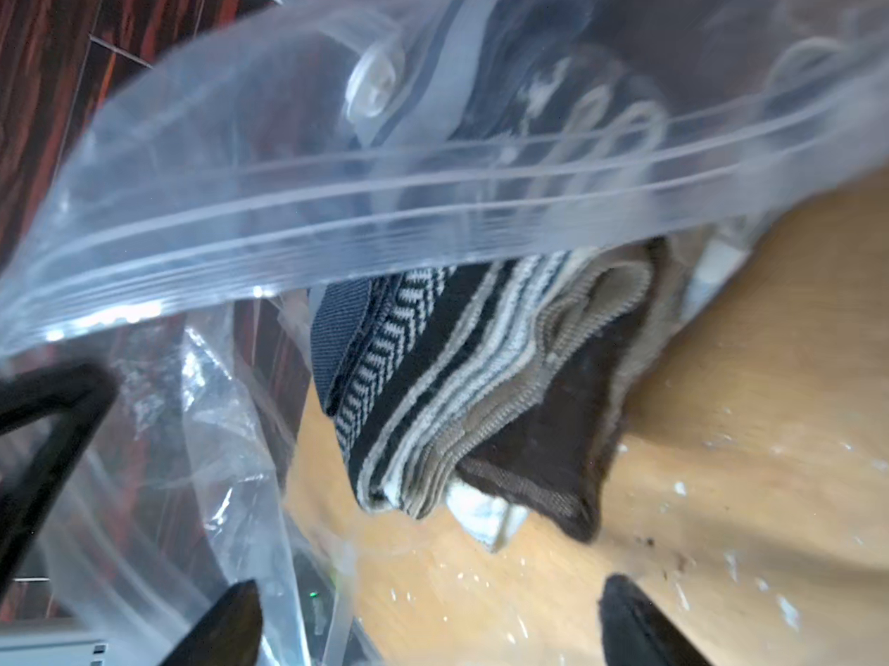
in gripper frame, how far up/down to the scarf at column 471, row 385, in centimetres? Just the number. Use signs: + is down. 3.2
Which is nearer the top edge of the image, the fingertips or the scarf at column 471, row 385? the scarf at column 471, row 385
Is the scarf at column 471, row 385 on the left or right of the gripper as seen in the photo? right
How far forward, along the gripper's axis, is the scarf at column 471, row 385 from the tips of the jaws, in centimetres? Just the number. 13.1
